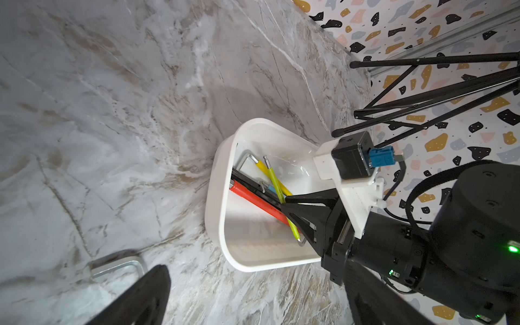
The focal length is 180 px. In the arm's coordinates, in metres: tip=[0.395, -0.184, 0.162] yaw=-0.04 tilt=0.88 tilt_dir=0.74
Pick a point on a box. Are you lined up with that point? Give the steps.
Box: pixel (216, 214)
Where the gripper would land, going straight down: (172, 228)
Offset right in the picture ≈ 0.024 m
Offset up in the picture ≈ 0.017 m
Picture right, in the arm's axes = (cos(yaw), sin(yaw)) = (cos(-0.04), sin(-0.04)) = (0.999, -0.040)
Picture up, in the arm's axes = (-sin(yaw), cos(yaw)) = (0.040, 0.999)
Move = offset right * picture right + offset up * picture up = 0.024 * (0.999, -0.040) + 0.017 * (0.040, 0.999) = (0.025, 0.016) m
New position = tip + move = (0.395, -0.184) + (0.025, 0.016) = (0.420, -0.168) m
Distance to move = sqrt(0.025^2 + 0.016^2) = 0.030 m
Lined up (within 0.02 m)? 0.030 >= 0.02, so no
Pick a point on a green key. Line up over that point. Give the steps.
Green key: pixel (280, 194)
Where the gripper would land, going straight down: (172, 228)
Offset right in the picture ≈ 0.153 m
Offset up in the picture ≈ 0.032 m
Picture right, in the arm's axes = (cos(yaw), sin(yaw)) = (cos(-0.04), sin(-0.04)) = (0.999, -0.040)
Picture up, in the arm's axes = (-sin(yaw), cos(yaw)) = (0.040, 0.999)
Move = offset right * picture right + offset up * picture up = 0.153 * (0.999, -0.040) + 0.032 * (0.040, 0.999) = (0.154, 0.026) m
New position = tip + move = (0.395, -0.184) + (0.154, 0.026) = (0.549, -0.158) m
Distance to move = sqrt(0.154^2 + 0.026^2) = 0.156 m
Already lined up (within 0.02 m)? 0.156 >= 0.02, so no
